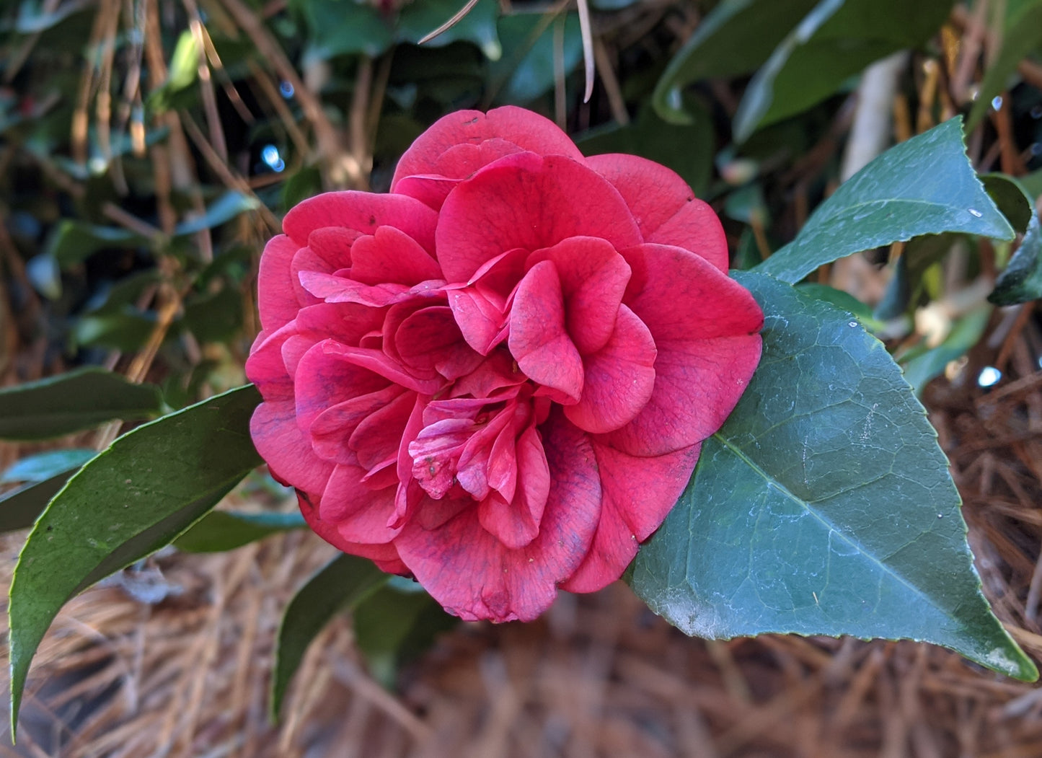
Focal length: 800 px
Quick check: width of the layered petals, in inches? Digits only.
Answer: 3.6
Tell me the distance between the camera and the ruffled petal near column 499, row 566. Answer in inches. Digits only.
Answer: 5.8
